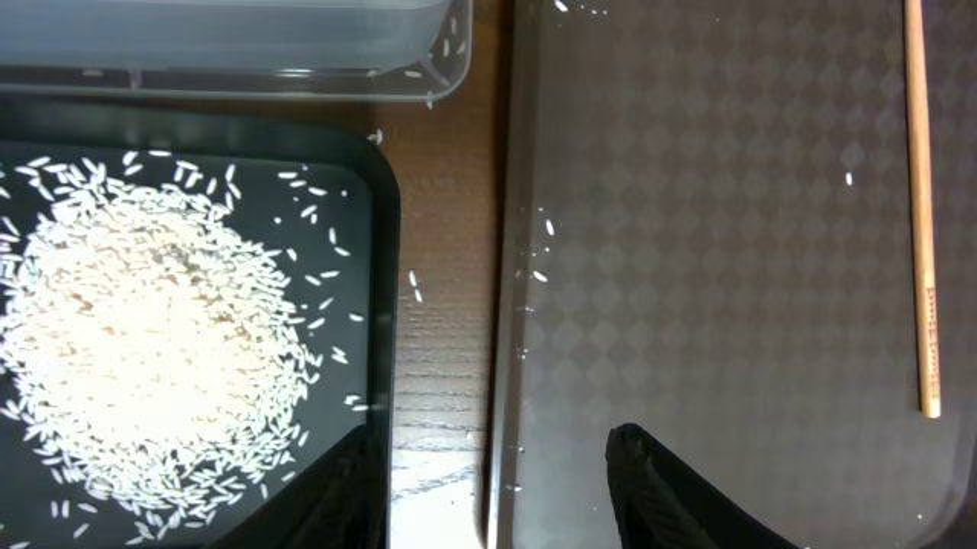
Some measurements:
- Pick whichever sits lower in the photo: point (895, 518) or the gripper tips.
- In the photo, point (895, 518) appears lower than the gripper tips.
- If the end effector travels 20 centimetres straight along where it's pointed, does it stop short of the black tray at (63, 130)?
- no
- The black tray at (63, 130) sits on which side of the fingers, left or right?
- Left, I think.
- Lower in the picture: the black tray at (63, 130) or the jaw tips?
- In the picture, the jaw tips appear lower than the black tray at (63, 130).
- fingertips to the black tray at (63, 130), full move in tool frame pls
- Move 15.0 centimetres left, 4.2 centimetres up and 10.5 centimetres forward.
